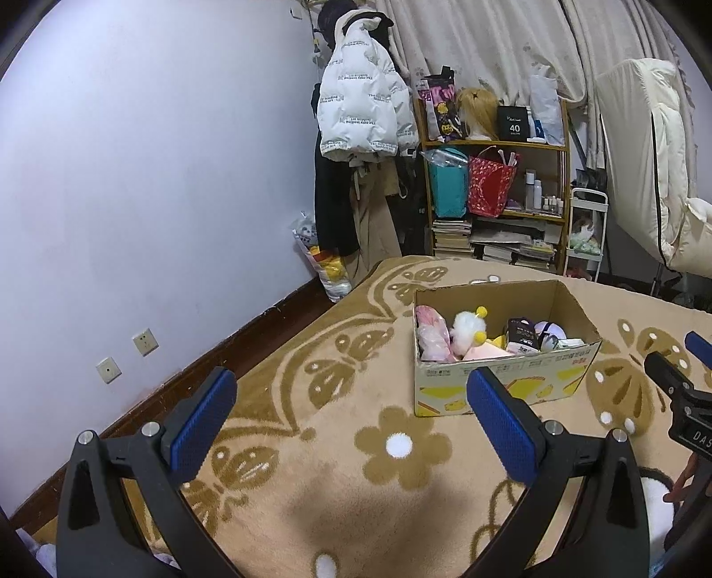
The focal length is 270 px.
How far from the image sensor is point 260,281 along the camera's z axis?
1272mm

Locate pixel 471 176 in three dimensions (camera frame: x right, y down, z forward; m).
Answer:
(0.519, -0.493, 1.038)

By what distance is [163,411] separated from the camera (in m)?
0.891

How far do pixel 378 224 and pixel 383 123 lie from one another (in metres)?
0.514

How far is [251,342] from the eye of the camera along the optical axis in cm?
125.8

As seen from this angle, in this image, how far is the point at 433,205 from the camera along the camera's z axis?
48.93 inches

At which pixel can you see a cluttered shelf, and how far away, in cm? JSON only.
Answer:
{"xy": [498, 178], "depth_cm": 96.5}

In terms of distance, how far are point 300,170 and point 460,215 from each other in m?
0.828

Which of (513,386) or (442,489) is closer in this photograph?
(442,489)

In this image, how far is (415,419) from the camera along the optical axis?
32.3 centimetres

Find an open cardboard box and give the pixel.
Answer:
[502, 379]

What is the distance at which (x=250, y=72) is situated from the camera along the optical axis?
928mm

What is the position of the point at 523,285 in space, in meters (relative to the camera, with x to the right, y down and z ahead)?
(0.257, -0.007, 0.355)

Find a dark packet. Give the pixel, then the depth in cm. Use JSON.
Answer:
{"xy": [523, 336], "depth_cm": 30.5}

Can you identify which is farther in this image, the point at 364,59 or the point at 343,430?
the point at 364,59

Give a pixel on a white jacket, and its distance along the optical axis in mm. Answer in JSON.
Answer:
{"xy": [361, 112], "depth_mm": 864}

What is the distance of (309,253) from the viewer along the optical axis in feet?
4.345

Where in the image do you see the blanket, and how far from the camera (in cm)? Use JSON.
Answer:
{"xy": [338, 479], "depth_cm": 25.8}

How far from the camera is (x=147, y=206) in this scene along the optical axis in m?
0.771

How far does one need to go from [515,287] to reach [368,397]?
0.885ft

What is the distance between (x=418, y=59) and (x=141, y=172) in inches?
54.36

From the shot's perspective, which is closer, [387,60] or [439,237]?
[387,60]
